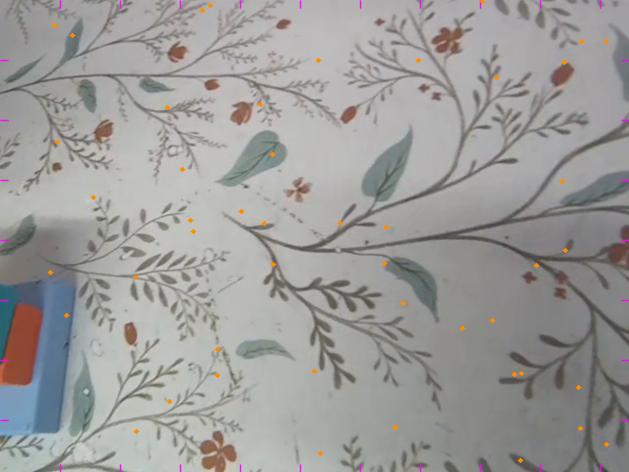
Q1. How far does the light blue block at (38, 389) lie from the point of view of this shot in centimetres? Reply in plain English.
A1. The distance from the camera to the light blue block at (38, 389) is 22.6 cm.

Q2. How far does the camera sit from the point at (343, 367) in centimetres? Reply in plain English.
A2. The camera sees the point at (343, 367) at a depth of 20.6 cm.

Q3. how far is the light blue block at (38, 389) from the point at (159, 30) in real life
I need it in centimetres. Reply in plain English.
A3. Going straight from the point at (159, 30) to the light blue block at (38, 389) covers 17.7 cm.

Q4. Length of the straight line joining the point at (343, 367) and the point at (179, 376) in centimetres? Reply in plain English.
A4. The real-world distance between the point at (343, 367) and the point at (179, 376) is approximately 6.9 cm.

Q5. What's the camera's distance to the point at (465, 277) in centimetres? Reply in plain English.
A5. The camera sees the point at (465, 277) at a depth of 20.3 cm.

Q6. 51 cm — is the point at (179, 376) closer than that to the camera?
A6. Yep.

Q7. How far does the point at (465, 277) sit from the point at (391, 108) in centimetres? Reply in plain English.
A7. The segment joining the point at (391, 108) and the point at (465, 277) has a length of 7.4 cm.

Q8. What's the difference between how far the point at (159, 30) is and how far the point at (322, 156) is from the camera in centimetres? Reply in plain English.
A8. Taking the point at (322, 156) as the reference, the point at (159, 30) is farther away by 5.2 cm.

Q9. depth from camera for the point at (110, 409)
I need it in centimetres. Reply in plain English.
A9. The distance between the lens and the point at (110, 409) is 22.9 cm.

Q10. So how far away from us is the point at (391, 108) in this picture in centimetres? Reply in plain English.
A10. The camera is separated from the point at (391, 108) by 23.2 cm.

